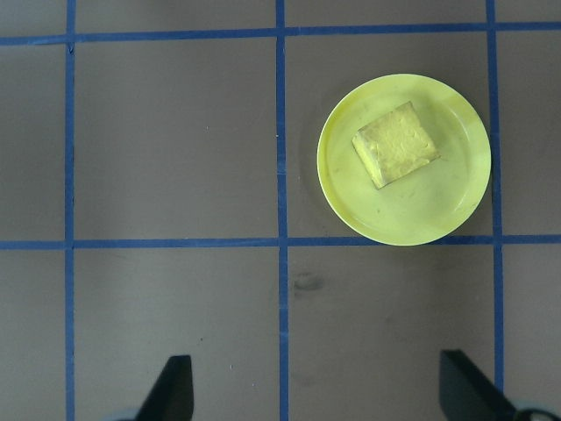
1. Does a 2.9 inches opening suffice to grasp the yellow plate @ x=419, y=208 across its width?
no
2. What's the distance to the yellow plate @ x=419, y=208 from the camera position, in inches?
Roughly 17.5 inches from the viewpoint.
